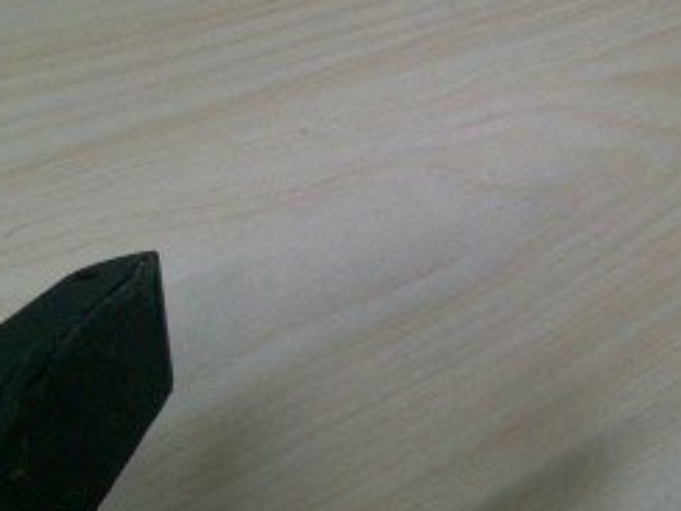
Calculate the distance from pixel (601, 249) to pixel (528, 316). Use inches. Reply in plain English.
Answer: I'd say 1.0 inches.
As seen in the photo, which lies farther from the camera: pixel (528, 316) or pixel (149, 85)? Reply in plain English.
Answer: Pixel (149, 85) is further.
Depth reading at pixel (233, 442)? Use inches. Reply in plain English.
Answer: I'd estimate 4.5 inches.
How far are pixel (149, 85) and pixel (646, 478) from each other? Use inches. Reply in plain English.
Answer: I get 5.5 inches.
